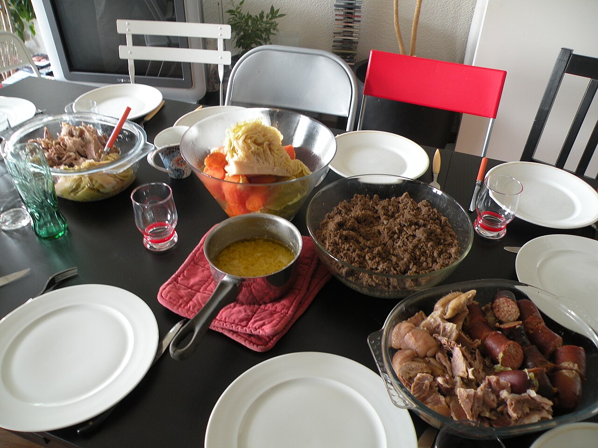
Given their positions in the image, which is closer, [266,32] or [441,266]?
[441,266]

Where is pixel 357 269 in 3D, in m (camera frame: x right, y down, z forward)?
(0.10, 0.07, 0.69)

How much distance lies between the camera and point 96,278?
2.67 feet

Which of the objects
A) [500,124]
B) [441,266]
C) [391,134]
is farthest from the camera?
[500,124]

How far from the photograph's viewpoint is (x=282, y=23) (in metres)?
2.56

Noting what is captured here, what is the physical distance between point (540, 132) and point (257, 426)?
4.18 feet

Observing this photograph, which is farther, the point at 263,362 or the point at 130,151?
the point at 130,151

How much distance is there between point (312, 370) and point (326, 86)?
3.87 feet

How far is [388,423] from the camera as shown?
22.5 inches

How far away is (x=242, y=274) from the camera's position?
0.76 m

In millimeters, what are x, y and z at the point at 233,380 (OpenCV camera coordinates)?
(-100, 240, 643)

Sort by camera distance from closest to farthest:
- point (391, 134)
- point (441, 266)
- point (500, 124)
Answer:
point (441, 266), point (391, 134), point (500, 124)

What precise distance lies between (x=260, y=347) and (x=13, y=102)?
1293 millimetres

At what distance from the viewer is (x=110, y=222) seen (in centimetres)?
95

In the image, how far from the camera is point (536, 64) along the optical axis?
198 cm

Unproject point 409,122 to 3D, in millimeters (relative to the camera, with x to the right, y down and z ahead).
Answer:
(540, -493, 2047)

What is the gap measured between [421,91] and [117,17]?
5.65 feet

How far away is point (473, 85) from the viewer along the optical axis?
1404mm

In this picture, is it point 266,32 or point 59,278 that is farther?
point 266,32

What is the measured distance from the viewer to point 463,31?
2.38 m

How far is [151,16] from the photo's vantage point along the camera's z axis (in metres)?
2.22

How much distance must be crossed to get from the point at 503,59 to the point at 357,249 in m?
1.74

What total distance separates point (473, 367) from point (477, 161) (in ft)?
2.47
